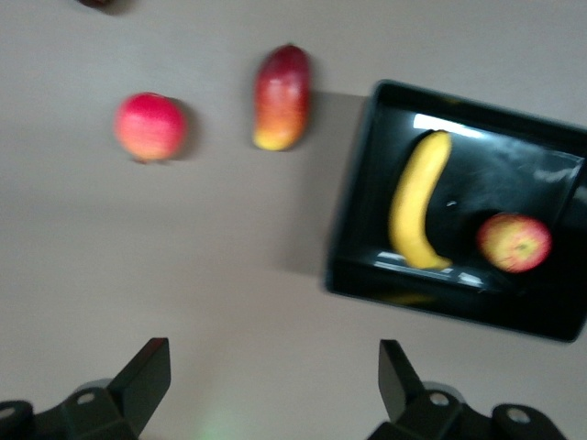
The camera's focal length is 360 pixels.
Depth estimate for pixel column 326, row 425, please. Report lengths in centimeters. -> Around 60cm.
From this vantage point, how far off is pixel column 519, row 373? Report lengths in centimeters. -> It's about 56cm away.
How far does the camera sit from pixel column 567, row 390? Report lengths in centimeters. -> The depth is 56cm.
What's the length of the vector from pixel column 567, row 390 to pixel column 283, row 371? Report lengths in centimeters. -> They're about 45cm apart.
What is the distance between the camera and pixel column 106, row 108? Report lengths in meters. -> It's about 0.46m away.
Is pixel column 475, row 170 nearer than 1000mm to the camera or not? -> Yes
